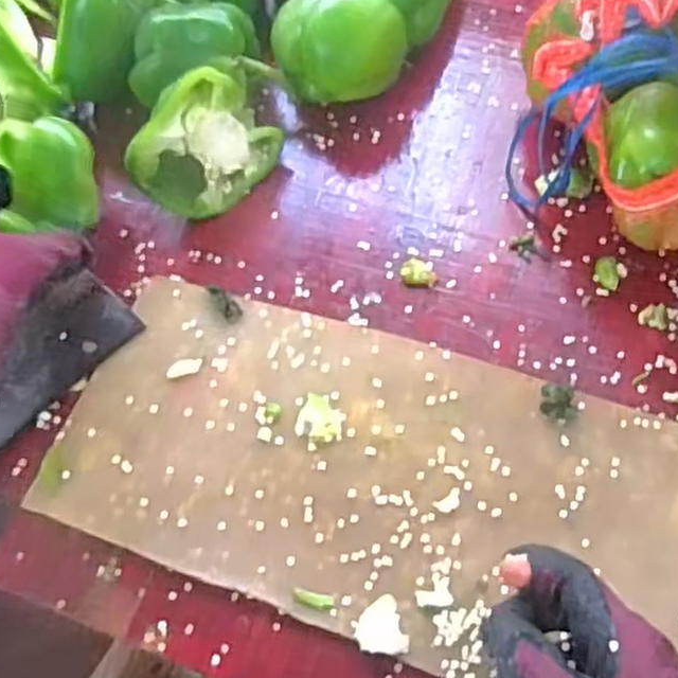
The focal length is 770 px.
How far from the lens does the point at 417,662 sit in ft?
1.36

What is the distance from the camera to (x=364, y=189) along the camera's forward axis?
0.57 m

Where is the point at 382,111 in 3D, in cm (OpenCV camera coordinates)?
(3.7, -17.4, 59.3)

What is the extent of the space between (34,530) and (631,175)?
0.42 m

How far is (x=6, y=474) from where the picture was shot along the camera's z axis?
0.51 metres

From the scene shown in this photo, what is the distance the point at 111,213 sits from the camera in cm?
57.8

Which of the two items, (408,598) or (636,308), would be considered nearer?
(408,598)

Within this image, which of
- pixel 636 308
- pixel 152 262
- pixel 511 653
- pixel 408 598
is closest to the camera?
pixel 511 653

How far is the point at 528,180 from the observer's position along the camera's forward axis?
53.9 cm

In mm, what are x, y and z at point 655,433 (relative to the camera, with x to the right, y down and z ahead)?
(194, 58, 450)

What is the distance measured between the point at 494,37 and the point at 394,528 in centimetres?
39.8

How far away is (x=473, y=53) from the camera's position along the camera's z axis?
606mm

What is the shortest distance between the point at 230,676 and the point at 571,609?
197 mm

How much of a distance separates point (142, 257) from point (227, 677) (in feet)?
0.94

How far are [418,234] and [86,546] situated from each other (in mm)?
288

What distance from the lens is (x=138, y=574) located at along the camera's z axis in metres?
0.47

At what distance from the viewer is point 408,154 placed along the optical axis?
0.57 metres

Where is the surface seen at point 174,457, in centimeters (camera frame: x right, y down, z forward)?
(-9.7, 7.3, 49.2)

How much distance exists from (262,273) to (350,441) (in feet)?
0.46

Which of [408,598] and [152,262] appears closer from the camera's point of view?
[408,598]

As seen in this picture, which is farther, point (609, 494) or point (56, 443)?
point (56, 443)

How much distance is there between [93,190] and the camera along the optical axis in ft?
1.61

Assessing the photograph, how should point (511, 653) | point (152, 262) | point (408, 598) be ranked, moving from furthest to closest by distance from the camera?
point (152, 262) → point (408, 598) → point (511, 653)
